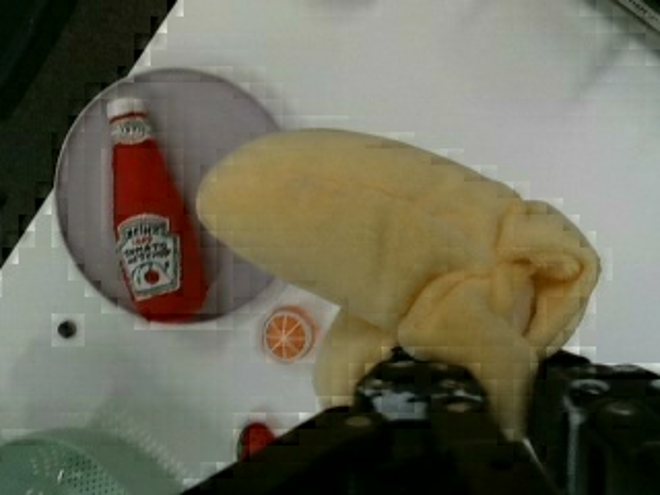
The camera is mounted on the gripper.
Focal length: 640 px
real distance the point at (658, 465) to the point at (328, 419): 52 millimetres
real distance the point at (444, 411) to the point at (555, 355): 49 millimetres
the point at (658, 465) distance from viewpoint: 95 millimetres
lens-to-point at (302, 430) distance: 106 millimetres
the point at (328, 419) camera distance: 108 millimetres
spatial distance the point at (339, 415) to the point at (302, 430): 8 millimetres
